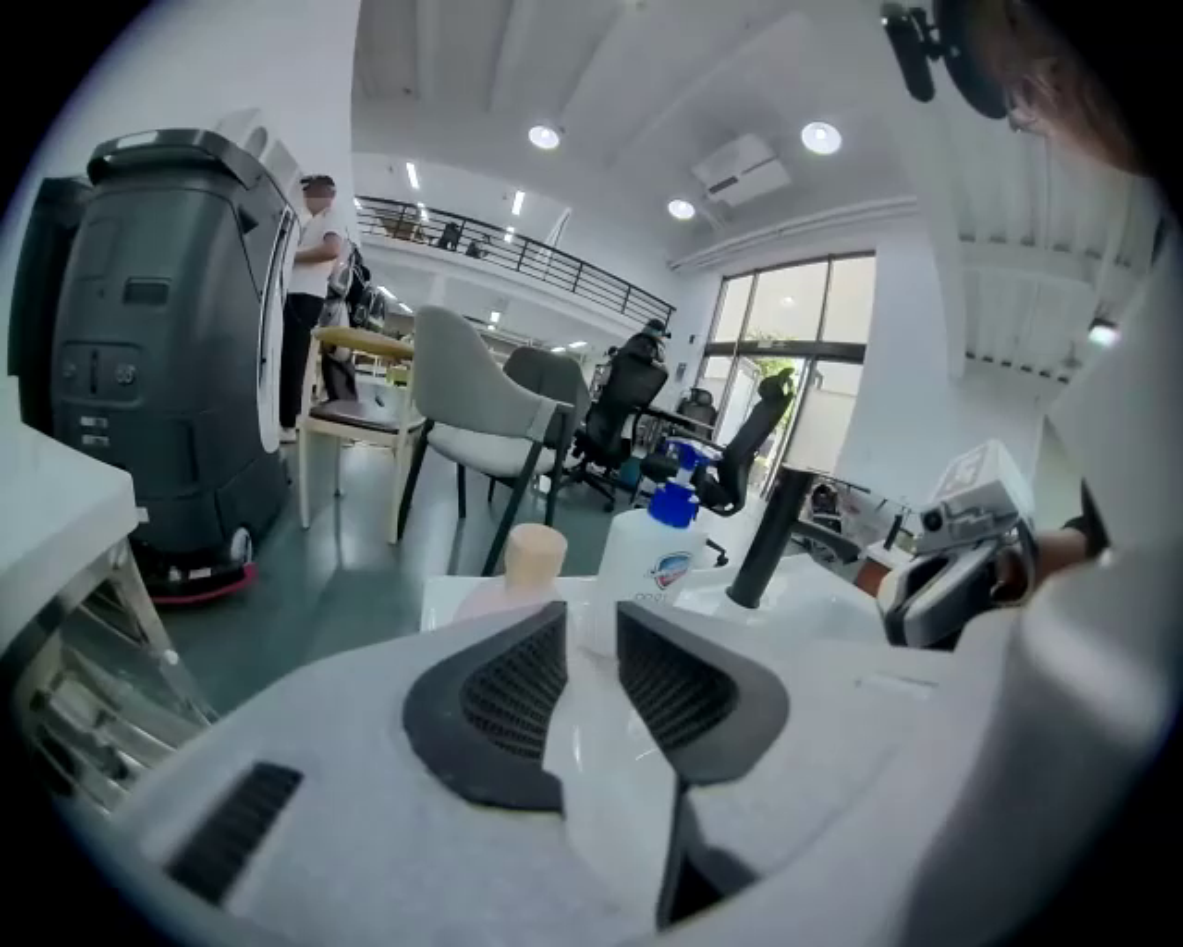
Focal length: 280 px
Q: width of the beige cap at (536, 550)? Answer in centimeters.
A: 3
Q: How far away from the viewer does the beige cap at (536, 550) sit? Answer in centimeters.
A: 13
